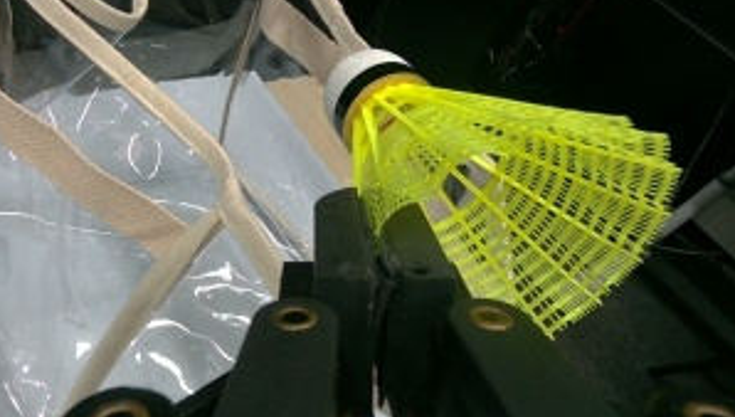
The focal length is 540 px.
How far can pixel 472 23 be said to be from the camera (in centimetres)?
155.3

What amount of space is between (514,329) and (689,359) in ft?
5.472

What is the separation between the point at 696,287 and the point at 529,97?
2.537ft

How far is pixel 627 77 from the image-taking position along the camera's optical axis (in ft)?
5.281

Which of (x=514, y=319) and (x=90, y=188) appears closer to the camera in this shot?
(x=514, y=319)

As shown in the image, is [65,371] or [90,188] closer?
[90,188]

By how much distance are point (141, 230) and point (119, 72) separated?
2.71 inches

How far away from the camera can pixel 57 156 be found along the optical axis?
21.6 centimetres

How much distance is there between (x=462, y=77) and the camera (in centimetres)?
169.3

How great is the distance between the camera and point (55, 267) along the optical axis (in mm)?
334

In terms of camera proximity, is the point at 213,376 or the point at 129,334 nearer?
the point at 129,334

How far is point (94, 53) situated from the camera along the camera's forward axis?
0.219 m

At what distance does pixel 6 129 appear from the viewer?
0.216 m

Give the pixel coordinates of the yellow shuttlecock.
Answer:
[487,191]

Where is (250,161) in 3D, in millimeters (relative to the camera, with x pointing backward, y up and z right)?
(-466, 41, -104)

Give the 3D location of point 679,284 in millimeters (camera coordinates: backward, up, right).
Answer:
(-1669, -225, 915)

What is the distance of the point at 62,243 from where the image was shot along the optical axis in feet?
1.132

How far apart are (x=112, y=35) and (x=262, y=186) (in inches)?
8.52
